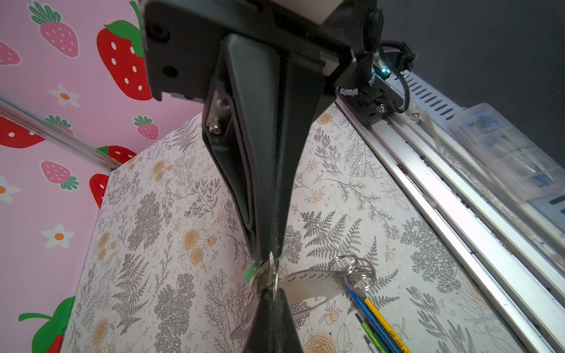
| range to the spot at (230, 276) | 0.33 m |
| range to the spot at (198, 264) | 0.36 m |
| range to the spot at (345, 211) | 0.30 m |
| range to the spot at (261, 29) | 0.08 m |
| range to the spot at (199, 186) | 0.46 m |
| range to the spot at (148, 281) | 0.39 m |
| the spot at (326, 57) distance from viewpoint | 0.11 m |
